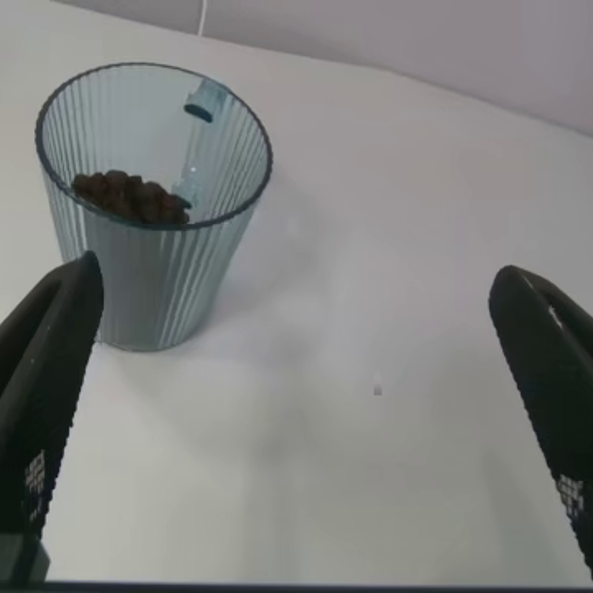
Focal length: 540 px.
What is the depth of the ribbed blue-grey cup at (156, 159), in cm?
24.1
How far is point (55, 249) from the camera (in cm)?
28.1
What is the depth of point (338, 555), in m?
0.24
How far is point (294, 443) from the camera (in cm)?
25.8
